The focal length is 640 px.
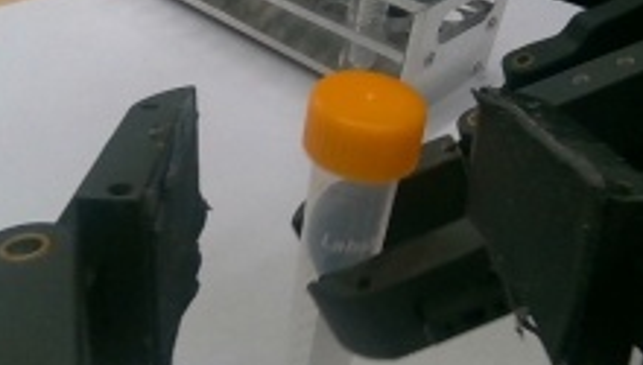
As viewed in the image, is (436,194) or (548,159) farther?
(436,194)

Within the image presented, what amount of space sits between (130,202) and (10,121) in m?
0.290

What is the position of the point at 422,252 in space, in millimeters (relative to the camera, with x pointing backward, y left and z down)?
(-123, -19, 13)

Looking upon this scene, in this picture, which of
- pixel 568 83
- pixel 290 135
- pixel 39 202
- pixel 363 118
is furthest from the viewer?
pixel 290 135

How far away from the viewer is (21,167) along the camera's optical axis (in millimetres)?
297

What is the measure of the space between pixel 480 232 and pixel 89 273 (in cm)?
7.4

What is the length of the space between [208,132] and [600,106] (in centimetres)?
22.5

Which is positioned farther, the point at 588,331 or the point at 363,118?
the point at 363,118

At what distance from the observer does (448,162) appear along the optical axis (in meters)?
0.157

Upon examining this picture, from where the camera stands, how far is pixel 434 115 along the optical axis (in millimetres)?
373

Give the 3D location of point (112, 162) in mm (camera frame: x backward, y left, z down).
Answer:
(-82, 27, -3)

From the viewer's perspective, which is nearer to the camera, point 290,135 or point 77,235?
point 77,235

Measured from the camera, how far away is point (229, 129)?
34.0 cm

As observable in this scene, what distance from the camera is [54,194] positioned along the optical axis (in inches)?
11.25

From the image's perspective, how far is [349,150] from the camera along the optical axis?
0.361 ft

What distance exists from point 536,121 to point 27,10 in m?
0.418

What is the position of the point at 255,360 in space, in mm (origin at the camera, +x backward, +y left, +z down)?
(-235, 24, 64)

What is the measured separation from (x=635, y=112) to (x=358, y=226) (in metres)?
0.075

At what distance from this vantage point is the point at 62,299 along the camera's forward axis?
0.061 metres

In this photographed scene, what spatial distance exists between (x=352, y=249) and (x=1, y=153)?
0.240 meters

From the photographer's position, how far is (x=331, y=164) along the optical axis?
0.113 metres

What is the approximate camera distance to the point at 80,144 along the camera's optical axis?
31.5cm

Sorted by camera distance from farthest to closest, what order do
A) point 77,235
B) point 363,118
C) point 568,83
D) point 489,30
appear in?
point 489,30 > point 568,83 > point 363,118 > point 77,235
